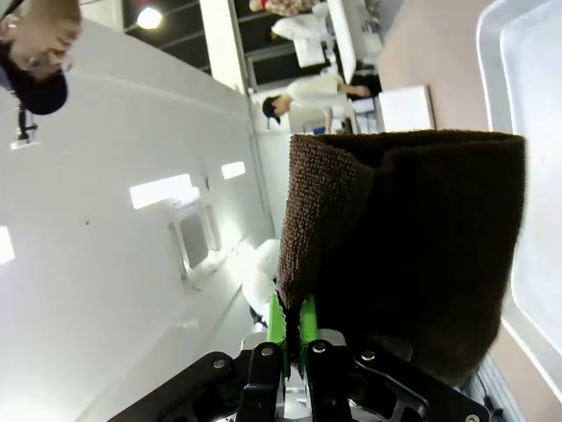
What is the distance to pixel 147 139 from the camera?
271.3cm

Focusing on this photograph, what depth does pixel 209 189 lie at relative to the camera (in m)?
3.78

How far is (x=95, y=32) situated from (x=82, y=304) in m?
2.14

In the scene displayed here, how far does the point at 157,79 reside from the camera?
2.96m

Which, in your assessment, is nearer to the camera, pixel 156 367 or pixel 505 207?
pixel 505 207

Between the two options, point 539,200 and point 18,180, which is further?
point 18,180

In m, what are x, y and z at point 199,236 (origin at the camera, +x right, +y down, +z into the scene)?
(-0.862, 0.200, 3.360)

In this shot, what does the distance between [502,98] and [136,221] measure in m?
2.57

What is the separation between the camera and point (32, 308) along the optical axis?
4.414 ft

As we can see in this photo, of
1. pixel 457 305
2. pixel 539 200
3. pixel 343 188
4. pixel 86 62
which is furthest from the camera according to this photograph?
pixel 86 62

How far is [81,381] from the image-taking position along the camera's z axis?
152.6cm

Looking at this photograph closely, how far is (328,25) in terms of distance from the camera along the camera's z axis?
3818 mm

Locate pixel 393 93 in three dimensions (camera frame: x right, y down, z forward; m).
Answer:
(0.238, -0.260, 0.609)

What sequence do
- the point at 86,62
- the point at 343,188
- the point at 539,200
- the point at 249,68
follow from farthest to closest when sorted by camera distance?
1. the point at 249,68
2. the point at 86,62
3. the point at 539,200
4. the point at 343,188

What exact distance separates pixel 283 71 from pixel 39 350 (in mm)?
5254

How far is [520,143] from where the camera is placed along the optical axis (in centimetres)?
11.3

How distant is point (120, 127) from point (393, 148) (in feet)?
8.93

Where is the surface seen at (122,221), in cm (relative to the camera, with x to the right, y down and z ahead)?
(-120.9, 2.9, 225.6)

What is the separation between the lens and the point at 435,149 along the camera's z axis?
11.8cm

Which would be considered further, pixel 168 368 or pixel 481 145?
pixel 168 368

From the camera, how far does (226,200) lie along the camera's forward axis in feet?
13.65

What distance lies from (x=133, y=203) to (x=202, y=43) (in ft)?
12.47

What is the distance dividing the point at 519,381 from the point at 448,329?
320 millimetres
